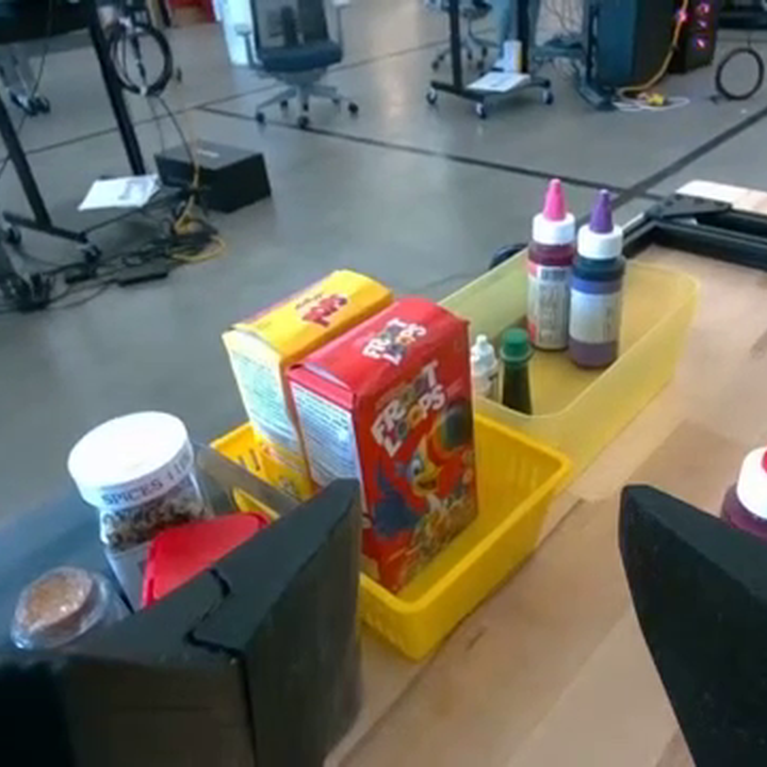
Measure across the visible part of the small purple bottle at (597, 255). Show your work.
True size ≈ 11.7 cm
Opposite edges: (592, 368), (601, 191)
Size in pixels = √((601 − 592)² + (368 − 191)²) = 177 px
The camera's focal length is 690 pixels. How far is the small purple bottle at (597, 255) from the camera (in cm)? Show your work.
Distance = focal length × true size ÷ size in pixels = 690 × 11.7 ÷ 177 = 45.6 cm
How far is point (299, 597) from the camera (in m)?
0.073
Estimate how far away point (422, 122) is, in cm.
411.4
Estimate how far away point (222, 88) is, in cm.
506.4
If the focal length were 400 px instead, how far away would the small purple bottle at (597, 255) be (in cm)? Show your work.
Distance = focal length × true size ÷ size in pixels = 400 × 11.7 ÷ 177 = 26.4 cm
